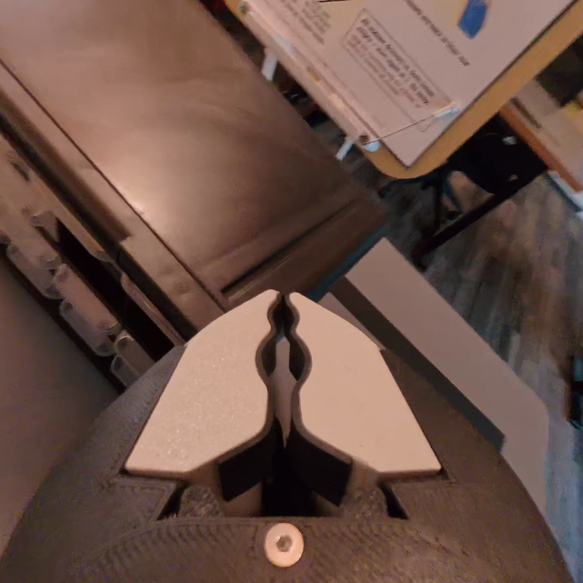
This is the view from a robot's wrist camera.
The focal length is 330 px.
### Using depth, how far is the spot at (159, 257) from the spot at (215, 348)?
Roughly 57 mm

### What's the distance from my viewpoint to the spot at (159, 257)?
Roughly 131 mm

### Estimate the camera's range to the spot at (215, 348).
Roughly 94 mm

